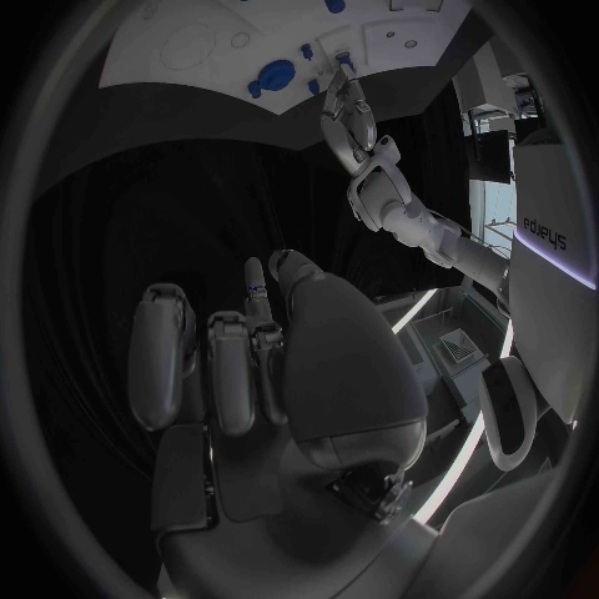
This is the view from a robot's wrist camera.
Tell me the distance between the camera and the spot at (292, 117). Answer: 0.34 m from the camera.
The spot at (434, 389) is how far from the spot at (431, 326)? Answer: approx 1.17 m
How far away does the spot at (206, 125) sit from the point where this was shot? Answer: It's 0.23 m away.
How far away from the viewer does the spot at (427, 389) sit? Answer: I'd say 1.80 m.
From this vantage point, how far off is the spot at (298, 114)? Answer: Roughly 0.33 m.
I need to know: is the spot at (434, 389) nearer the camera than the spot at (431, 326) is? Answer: Yep.
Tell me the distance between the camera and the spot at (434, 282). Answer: Close to 1.20 m.
